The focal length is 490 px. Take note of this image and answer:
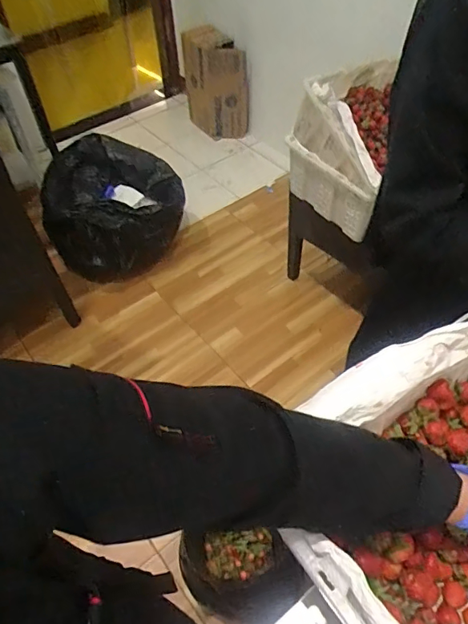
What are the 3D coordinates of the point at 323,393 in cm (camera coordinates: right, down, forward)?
(9.3, 8.5, 50.7)

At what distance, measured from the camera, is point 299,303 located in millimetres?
1665

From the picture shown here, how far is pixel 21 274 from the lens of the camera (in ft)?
4.697

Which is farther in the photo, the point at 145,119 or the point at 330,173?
the point at 145,119

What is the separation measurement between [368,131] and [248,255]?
69.8 centimetres

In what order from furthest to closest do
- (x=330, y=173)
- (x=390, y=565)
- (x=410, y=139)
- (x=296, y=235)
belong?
1. (x=296, y=235)
2. (x=330, y=173)
3. (x=410, y=139)
4. (x=390, y=565)

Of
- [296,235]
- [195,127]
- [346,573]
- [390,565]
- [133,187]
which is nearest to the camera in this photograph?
[346,573]

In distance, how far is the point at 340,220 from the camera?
1286mm

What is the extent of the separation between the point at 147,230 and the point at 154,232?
0.023 m

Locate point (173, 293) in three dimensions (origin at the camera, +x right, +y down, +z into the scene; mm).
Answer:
(-214, -64, 1720)

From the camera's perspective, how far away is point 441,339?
0.539m

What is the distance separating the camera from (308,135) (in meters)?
1.244

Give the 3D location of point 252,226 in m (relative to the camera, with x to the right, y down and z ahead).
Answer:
(0.076, -0.344, 1.962)

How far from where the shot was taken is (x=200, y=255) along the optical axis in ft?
5.861

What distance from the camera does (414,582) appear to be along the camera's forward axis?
489 mm

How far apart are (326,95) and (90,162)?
0.884 meters

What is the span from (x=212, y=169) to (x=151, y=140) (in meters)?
0.303

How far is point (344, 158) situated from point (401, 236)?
689mm

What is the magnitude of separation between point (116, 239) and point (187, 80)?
1.043 m

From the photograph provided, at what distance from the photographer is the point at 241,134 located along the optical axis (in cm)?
240.5

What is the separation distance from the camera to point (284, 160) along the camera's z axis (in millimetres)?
2179

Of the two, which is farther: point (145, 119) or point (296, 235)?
point (145, 119)

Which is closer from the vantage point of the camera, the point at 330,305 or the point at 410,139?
the point at 410,139
